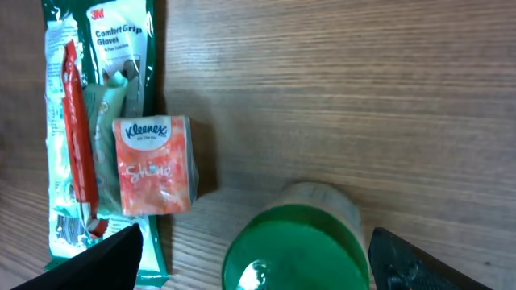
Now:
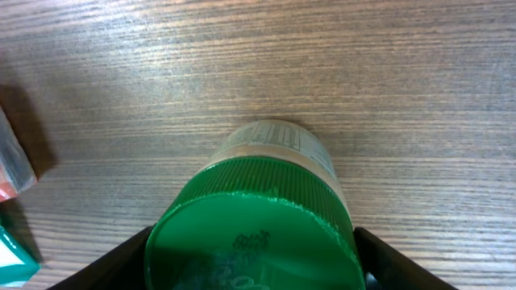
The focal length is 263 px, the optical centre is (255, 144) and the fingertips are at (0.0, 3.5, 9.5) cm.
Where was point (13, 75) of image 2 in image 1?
[209, 116]
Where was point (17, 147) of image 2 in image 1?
[195, 171]
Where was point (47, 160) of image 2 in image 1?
[211, 185]
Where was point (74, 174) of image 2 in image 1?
[229, 200]
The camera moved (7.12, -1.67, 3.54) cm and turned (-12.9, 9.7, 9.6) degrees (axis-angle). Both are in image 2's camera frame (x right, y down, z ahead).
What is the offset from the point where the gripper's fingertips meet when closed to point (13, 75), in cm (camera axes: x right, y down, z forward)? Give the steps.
Same point in image 1: (209, 116)
Lens distortion: small
Corrected for the turn = (209, 116) rotated by (12.9, -9.7, -9.6) degrees = (148, 64)
Disparity in x = 148 − 13 = 135 px
Pixels from centre = 148 − 255 = -107 px
Depth = (focal length × move right − pixels from centre × move ahead) ÷ disparity = (263 × 7.12 − (-107) × 3.54) ÷ 135 = (1872.56 − (-378.78)) ÷ 135 = 2251.34 ÷ 135 = 16.7 cm
Right of the camera ≈ -15.6 cm
Down from the camera ≈ -4.5 cm
From the fingertips = (right, down, depth) − fingertips = (-15.6, -4.5, 16.7) − (0.0, 3.5, 9.5) = (-15.6, -8.0, 7.2) cm
Would closing now pinch that exact spot? no
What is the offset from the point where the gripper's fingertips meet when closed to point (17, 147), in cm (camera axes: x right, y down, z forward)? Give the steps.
Same point in image 1: (195, 171)
Lens distortion: small
Corrected for the turn = (195, 171) rotated by (12.9, -9.7, -9.6) degrees = (147, 126)
Disparity in x = 147 − 17 = 130 px
Pixels from centre = 147 − 255 = -108 px
Depth = (focal length × move right − pixels from centre × move ahead) ÷ disparity = (263 × 7.12 − (-108) × 3.54) ÷ 130 = (1872.56 − (-382.32)) ÷ 130 = 2254.88 ÷ 130 = 17.3 cm
Right of the camera ≈ -15.9 cm
Down from the camera ≈ 0.2 cm
From the fingertips = (right, down, depth) − fingertips = (-15.9, 0.2, 17.3) − (0.0, 3.5, 9.5) = (-15.9, -3.3, 7.8) cm
Would closing now pinch that exact spot? no
